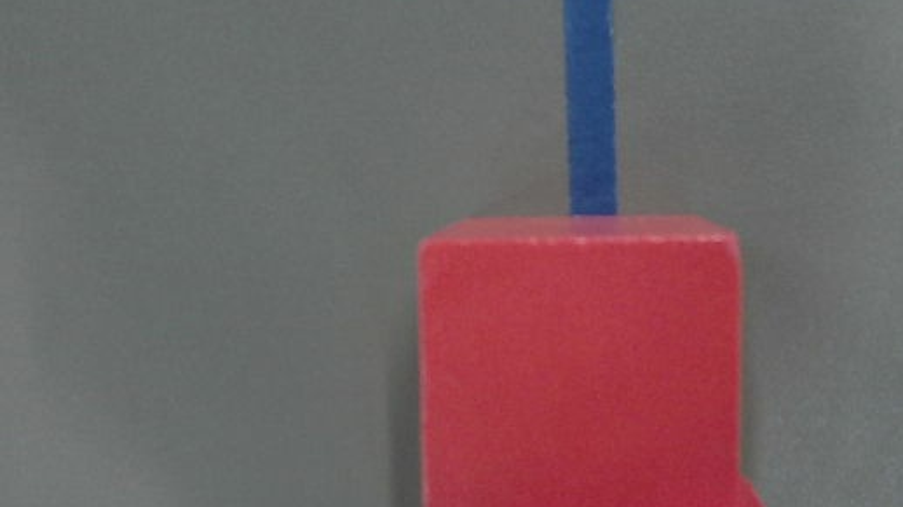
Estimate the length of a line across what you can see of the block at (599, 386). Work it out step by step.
Actual span ≈ 4.8 cm
Edge pixels: (422, 386), (740, 386)
Span in pixels = 740 - 422 = 318 px
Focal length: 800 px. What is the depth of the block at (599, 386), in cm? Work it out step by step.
Distance from the camera = focal length · actual span / span in pixels = 800 · 4.8 / 318 = 12.1 cm
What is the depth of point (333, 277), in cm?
17.3
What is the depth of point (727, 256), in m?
0.12
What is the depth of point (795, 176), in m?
0.17
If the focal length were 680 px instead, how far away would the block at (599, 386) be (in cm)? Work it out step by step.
Distance from the camera = focal length · actual span / span in pixels = 680 · 4.8 / 318 = 10.3 cm
